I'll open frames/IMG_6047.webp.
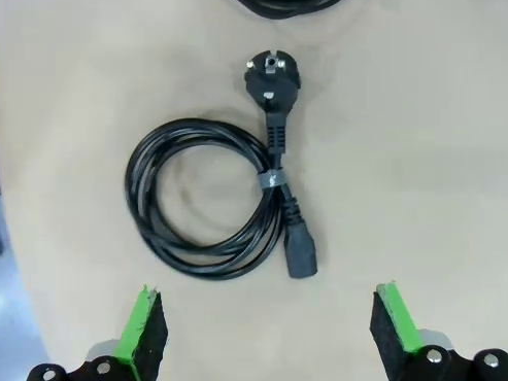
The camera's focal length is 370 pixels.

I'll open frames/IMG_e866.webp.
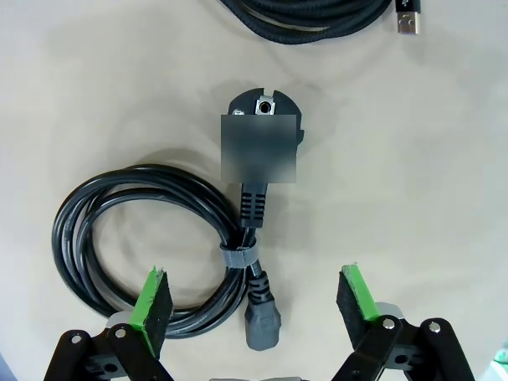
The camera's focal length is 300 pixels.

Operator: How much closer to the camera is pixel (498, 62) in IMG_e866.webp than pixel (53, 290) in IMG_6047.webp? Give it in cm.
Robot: 20.6 cm.
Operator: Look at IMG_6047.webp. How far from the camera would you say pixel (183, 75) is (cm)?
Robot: 27.7 cm.
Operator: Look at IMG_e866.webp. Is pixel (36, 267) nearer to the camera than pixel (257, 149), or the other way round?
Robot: Pixel (257, 149).
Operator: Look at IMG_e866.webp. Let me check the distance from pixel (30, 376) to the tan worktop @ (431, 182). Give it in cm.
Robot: 45.6 cm.
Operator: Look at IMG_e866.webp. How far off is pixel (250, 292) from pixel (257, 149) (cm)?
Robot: 9.3 cm.
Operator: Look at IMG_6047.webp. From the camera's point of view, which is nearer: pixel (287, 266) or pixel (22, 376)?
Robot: Pixel (287, 266).
